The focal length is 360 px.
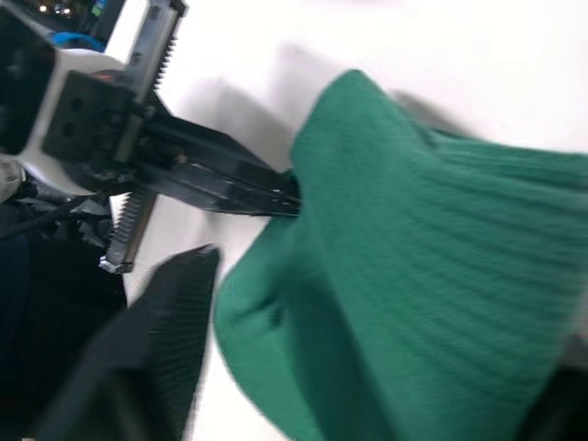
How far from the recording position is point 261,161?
0.146m

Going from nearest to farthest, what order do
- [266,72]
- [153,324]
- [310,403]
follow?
1. [153,324]
2. [310,403]
3. [266,72]

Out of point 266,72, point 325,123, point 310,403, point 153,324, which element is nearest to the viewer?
point 153,324

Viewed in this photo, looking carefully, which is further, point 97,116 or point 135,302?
point 97,116

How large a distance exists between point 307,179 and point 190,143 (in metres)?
0.056

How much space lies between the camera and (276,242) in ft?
0.472

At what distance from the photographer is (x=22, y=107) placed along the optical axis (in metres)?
0.129

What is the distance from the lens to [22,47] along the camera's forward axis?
0.123 m

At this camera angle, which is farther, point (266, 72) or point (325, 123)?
point (266, 72)

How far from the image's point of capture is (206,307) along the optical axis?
88 millimetres

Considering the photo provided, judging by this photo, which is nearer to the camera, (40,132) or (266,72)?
(40,132)

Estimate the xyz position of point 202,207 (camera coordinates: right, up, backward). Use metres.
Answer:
(-0.038, 0.005, -0.151)

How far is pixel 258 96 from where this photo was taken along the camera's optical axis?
221 mm

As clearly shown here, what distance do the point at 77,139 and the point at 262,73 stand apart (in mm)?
123

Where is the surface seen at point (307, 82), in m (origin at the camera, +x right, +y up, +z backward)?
(0.007, 0.072, -0.189)

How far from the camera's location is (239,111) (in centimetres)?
23.4

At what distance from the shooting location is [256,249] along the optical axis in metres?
0.151

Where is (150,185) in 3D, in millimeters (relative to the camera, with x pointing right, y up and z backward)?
(-63, 15, -157)

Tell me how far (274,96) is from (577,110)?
0.488ft

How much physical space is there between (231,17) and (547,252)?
0.920 feet

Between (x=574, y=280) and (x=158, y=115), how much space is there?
0.509 ft

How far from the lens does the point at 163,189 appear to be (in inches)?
6.14

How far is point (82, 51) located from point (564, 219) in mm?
186
